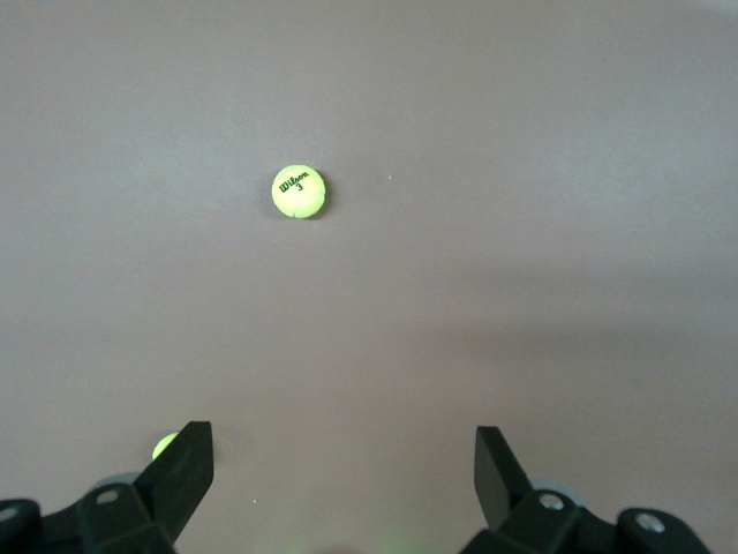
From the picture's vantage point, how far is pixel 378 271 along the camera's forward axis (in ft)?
2.10

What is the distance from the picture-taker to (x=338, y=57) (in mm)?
597

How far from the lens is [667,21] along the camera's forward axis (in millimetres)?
587

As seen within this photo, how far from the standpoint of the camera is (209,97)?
606 mm

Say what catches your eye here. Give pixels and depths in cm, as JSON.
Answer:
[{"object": "table", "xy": [381, 277], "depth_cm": 64.1}]

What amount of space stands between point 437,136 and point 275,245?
272 mm

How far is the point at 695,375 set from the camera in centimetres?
65.9

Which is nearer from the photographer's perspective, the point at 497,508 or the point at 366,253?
the point at 497,508

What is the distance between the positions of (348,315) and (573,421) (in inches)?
14.78

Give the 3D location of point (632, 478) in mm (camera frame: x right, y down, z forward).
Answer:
(401, 303, 683)

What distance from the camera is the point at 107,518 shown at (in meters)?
0.10

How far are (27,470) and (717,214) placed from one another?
1097mm

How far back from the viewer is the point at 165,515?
0.399 feet

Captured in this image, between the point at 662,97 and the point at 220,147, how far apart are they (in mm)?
607

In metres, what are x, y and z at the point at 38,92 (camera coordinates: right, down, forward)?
(-0.457, -0.258, 0.606)

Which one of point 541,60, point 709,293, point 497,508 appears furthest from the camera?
point 709,293

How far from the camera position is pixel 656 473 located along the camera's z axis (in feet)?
2.24

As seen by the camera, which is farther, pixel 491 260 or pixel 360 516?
pixel 360 516
